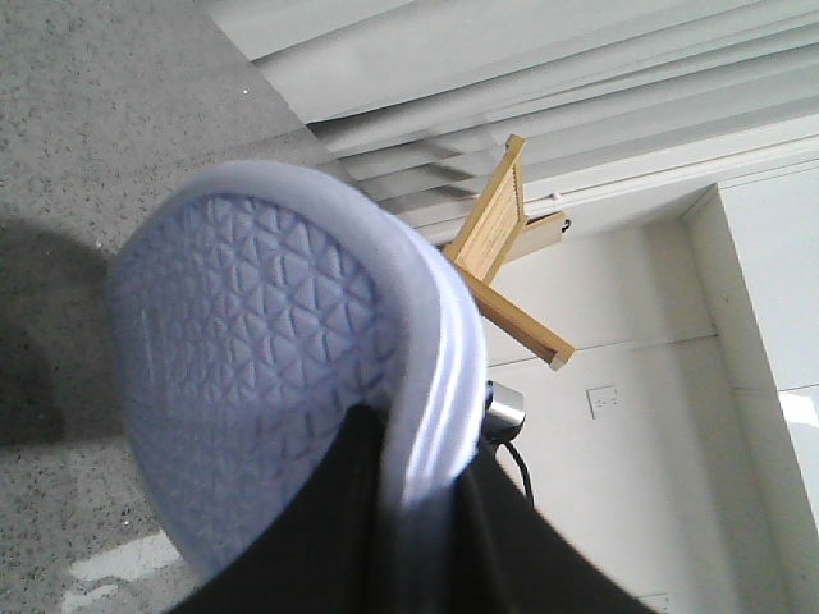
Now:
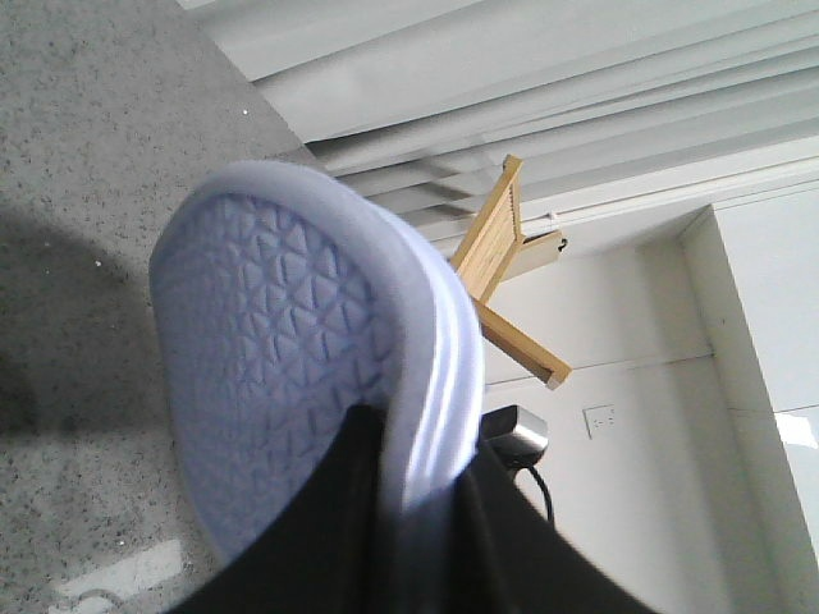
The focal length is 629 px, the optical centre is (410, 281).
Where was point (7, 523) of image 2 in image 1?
[10, 504]
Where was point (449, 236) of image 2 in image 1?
[452, 217]
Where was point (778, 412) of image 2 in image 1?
[782, 391]
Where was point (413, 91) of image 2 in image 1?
[415, 69]
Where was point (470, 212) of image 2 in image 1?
[472, 194]
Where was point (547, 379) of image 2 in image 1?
[550, 360]
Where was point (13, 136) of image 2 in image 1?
[10, 115]
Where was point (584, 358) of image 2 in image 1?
[587, 339]
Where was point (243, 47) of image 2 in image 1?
[242, 26]
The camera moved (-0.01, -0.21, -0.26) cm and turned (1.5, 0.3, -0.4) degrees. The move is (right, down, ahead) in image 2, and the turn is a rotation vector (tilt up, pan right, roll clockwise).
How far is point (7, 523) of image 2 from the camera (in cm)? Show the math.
In image 1: (10, 504)
Lens distortion: small
Corrected for the turn = (10, 504) rotated by (-1.5, -0.3, 0.4) degrees = (0, 521)
Shift in x = 0 − 7 = -7 px, too small to triangulate
Depth by eye ≈ 25.8 cm
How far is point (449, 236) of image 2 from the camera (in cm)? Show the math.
In image 1: (452, 217)
Lens distortion: small
Corrected for the turn = (452, 217) rotated by (-1.5, -0.3, 0.4) degrees = (449, 234)
Shift in y = 234 − 236 = -2 px, too small to triangulate
Depth by eye ≈ 134.3 cm
